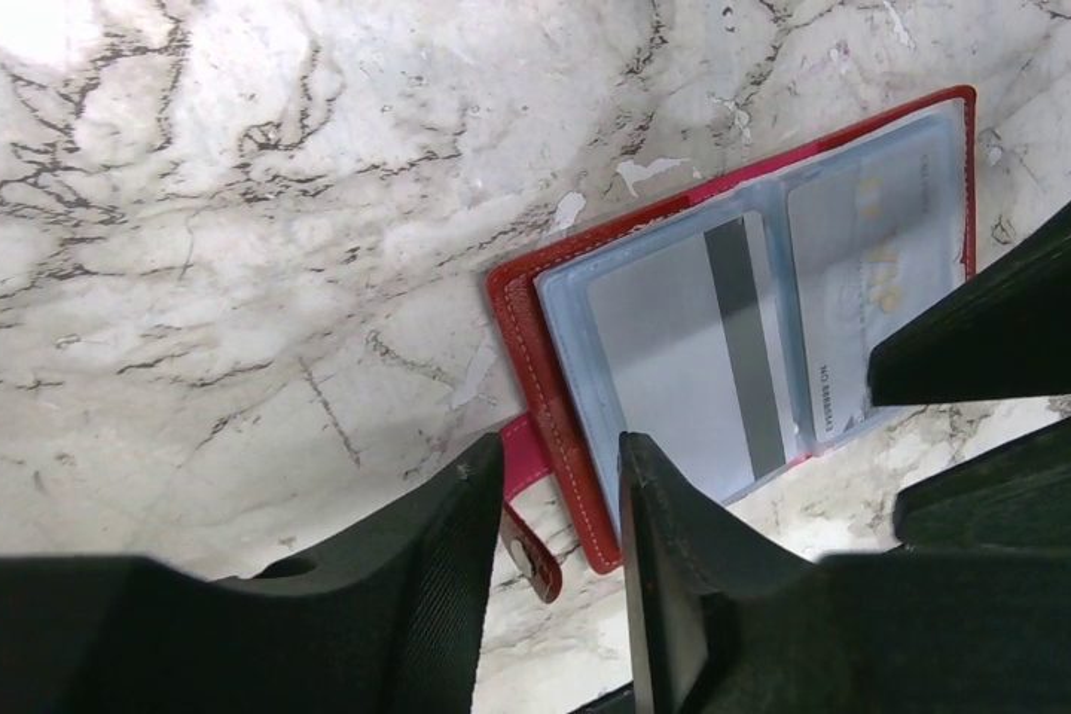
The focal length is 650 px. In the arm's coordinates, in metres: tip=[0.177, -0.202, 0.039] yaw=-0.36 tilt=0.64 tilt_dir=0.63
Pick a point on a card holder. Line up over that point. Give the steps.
Card holder: pixel (606, 301)
Spot straight below the gripper: (525, 402)
Gap right in the picture ≈ 0.021 m
Gap up in the picture ≈ 0.027 m
Picture right, in the arm's axes = (cos(yaw), sin(yaw)) = (cos(-0.36), sin(-0.36)) = (0.936, -0.352)
Picture up, in the arm's axes = (-sin(yaw), cos(yaw)) = (0.352, 0.936)
Move = gap right × picture right + gap up × picture up = 0.021 × (0.936, -0.352) + 0.027 × (0.352, 0.936) = (0.029, 0.018) m
Target = tip + move = (0.177, -0.202) + (0.029, 0.018) = (0.206, -0.184) m
Length of the move = √(0.029² + 0.018²) = 0.034 m
Lined up before the move (within 0.02 m)? 0.034 ≥ 0.02, so no
